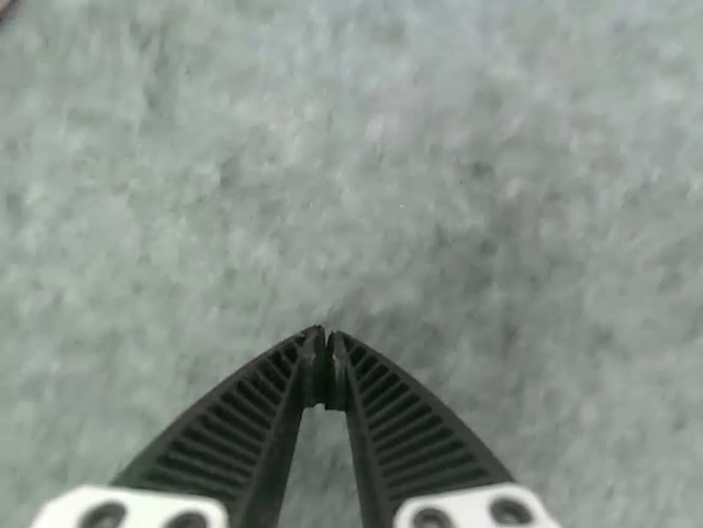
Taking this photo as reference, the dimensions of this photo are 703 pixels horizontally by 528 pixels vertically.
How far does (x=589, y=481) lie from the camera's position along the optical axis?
0.159 m

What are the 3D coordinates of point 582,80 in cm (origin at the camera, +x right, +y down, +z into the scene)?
(8.7, -6.5, 18.4)

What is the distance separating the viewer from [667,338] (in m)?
0.175

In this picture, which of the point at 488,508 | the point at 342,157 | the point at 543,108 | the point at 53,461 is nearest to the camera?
the point at 488,508

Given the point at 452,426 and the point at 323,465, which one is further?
the point at 323,465

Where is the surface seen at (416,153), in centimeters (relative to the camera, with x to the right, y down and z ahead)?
(2.3, -3.4, 16.4)

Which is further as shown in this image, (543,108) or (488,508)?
(543,108)

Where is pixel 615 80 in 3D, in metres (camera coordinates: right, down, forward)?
(0.101, -0.066, 0.187)

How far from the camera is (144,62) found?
0.149m

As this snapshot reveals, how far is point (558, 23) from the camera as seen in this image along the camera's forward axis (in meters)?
0.186

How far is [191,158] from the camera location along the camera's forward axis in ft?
0.484

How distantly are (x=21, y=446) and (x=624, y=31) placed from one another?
0.794 ft

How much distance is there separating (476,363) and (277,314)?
0.064m

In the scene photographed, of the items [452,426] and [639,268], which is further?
[639,268]

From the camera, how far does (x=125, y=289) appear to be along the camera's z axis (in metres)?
0.137

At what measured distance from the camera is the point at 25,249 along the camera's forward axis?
0.438 feet

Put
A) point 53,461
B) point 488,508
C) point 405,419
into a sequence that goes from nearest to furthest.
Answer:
point 488,508 → point 405,419 → point 53,461

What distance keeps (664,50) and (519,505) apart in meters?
0.197

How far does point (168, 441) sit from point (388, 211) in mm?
96

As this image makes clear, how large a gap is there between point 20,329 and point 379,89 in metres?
0.126

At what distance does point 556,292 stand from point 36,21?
0.180m

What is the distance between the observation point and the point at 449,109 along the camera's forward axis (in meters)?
0.169

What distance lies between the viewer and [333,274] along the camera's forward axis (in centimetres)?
15.1
